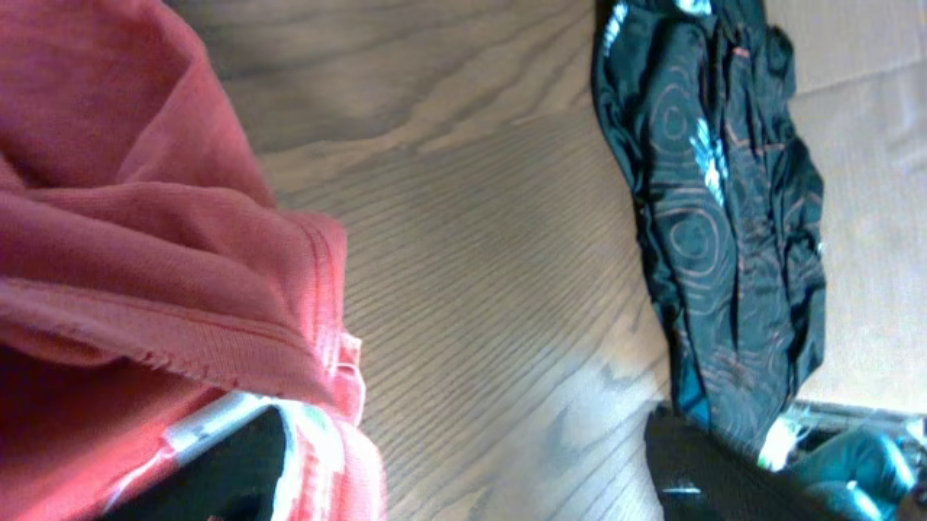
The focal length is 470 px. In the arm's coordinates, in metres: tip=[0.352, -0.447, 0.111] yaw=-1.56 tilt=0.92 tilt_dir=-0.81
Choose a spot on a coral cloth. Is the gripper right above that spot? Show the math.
Coral cloth: pixel (171, 282)
Spot straight below the gripper: (251, 373)
Gap right in the image: about -0.047 m
Gap up in the image: about 0.028 m
Image right, in the arm's axes = (cos(yaw), sin(yaw)) = (cos(-1.56), sin(-1.56)) = (0.011, -1.000)
Image up, in the arm's axes = (-sin(yaw), cos(yaw)) = (1.000, 0.011)
Move = gap right * image right + gap up * image up = -0.047 * (0.011, -1.000) + 0.028 * (1.000, 0.011) = (0.027, 0.047) m
Goal = tip + move = (0.352, -0.447) + (0.027, 0.047) = (0.379, -0.400) m
Length of the move = sqrt(0.027^2 + 0.047^2) = 0.054 m
Lined up (within 0.02 m)? 0.054 >= 0.02, so no
